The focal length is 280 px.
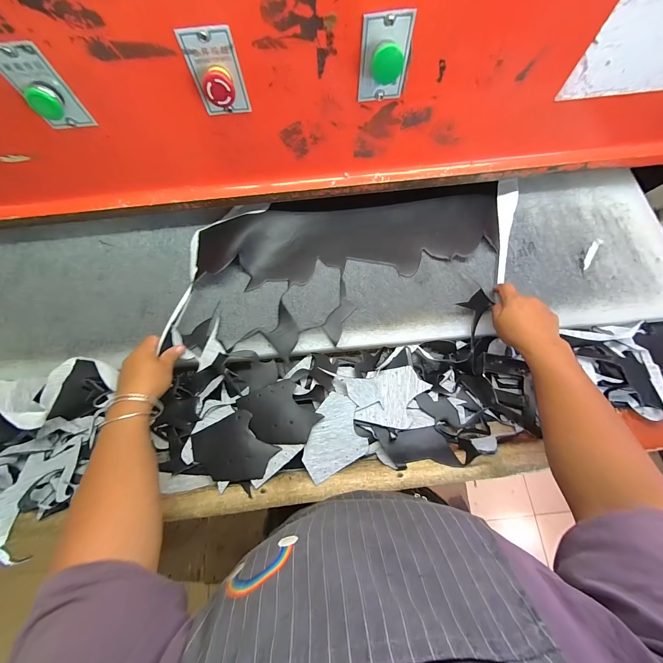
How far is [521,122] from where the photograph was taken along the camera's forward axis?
0.469 m

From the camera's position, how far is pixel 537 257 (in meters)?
0.544

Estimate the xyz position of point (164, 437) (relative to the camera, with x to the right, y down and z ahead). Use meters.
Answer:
(-0.272, 0.172, 0.457)

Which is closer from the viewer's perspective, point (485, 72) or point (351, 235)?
point (485, 72)

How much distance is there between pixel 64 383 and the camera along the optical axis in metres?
0.446

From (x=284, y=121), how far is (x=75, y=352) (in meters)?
0.523

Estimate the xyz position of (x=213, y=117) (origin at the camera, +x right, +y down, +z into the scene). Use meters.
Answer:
(-0.167, -0.304, 0.399)

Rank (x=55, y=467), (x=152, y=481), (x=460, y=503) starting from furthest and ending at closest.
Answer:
(x=460, y=503) → (x=55, y=467) → (x=152, y=481)

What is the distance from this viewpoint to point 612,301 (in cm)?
51.6

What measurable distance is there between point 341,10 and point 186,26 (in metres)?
0.171

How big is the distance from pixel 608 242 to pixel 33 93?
92.6 centimetres

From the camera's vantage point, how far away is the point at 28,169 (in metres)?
0.441

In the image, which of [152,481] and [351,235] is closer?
[152,481]

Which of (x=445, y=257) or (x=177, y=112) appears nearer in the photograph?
(x=177, y=112)

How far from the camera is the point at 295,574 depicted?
0.206m

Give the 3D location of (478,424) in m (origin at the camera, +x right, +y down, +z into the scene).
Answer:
(0.238, 0.151, 0.456)

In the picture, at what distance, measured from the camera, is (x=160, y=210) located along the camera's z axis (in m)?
0.530

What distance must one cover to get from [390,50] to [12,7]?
397mm

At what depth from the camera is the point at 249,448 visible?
43.2cm

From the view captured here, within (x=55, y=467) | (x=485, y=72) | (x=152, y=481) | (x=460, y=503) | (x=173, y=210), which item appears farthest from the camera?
(x=460, y=503)

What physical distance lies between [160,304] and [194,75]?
1.149 ft

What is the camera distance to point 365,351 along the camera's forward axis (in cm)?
52.0

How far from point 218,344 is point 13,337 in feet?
1.217
